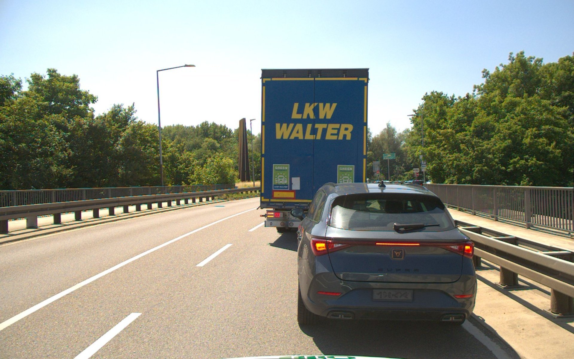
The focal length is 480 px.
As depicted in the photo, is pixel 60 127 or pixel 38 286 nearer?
pixel 38 286

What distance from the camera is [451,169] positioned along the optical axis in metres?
48.3

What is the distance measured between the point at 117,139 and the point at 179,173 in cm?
1102

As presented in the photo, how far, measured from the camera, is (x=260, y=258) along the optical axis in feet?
30.7

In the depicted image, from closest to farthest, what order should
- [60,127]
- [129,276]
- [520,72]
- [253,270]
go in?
[129,276] < [253,270] < [60,127] < [520,72]

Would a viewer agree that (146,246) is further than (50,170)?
No

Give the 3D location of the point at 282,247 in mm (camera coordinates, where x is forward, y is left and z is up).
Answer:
(11221, 201, -1571)

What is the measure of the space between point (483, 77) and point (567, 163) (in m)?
21.1

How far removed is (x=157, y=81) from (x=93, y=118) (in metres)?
4.77

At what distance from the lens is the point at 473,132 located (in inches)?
1891

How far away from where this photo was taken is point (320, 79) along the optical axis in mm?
11500

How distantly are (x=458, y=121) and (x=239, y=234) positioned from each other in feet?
137

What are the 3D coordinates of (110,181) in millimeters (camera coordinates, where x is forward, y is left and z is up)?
(35394, 13260, -318)

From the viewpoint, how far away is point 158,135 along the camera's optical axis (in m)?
37.8

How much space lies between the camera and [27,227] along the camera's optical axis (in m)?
14.1

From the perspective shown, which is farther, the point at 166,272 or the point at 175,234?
the point at 175,234

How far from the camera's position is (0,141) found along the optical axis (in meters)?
26.7

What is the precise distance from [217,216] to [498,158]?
31.7 meters

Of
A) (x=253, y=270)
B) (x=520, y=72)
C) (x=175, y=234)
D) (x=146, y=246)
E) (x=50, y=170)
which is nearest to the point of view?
(x=253, y=270)

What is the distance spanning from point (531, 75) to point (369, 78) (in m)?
58.4

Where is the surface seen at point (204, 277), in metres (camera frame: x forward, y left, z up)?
(7.50, 1.35, -1.50)

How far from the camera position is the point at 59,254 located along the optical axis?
9.71 m

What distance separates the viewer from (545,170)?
4371cm
